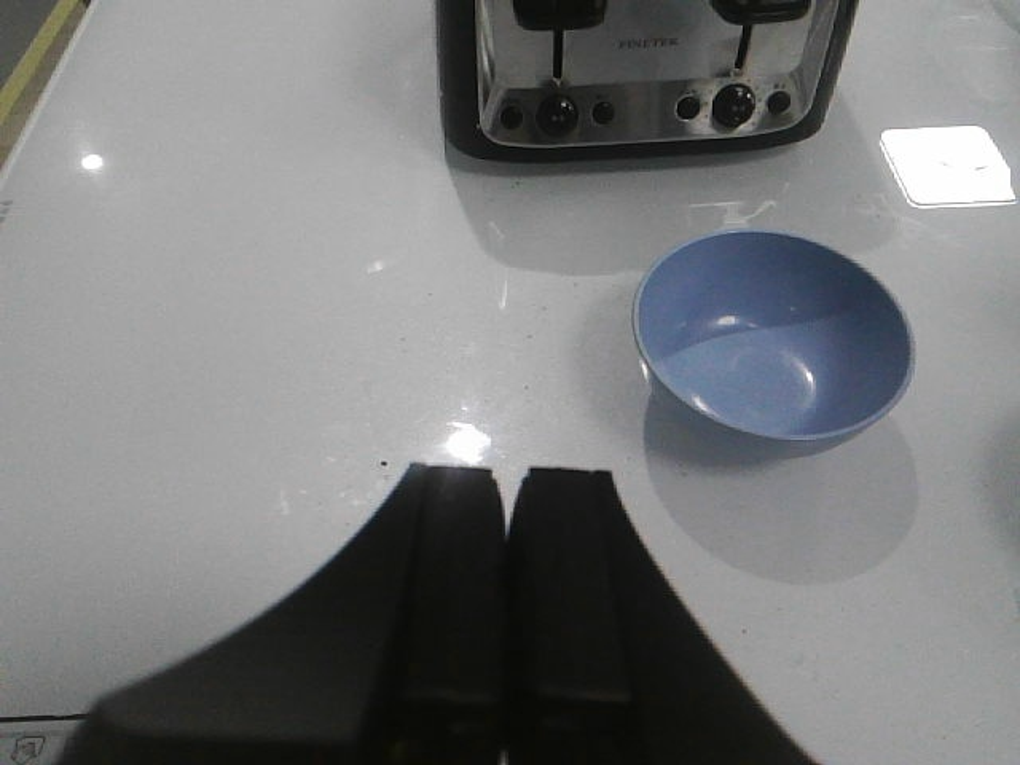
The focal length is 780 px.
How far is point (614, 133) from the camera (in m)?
0.52
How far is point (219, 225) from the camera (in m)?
0.52
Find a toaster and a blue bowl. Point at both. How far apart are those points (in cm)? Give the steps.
Toaster: at (638, 72), depth ≈ 49.6 cm
Blue bowl: at (773, 337), depth ≈ 44.5 cm
Difference in the image plane ≈ 18.1 cm
Depth difference = 49.6 - 44.5 = 5.1 cm
Distance = sqrt(difference in the image plane^2 + depth difference^2) = sqrt(18.1^2 + 5.1^2) = 18.8 cm
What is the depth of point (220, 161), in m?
0.56
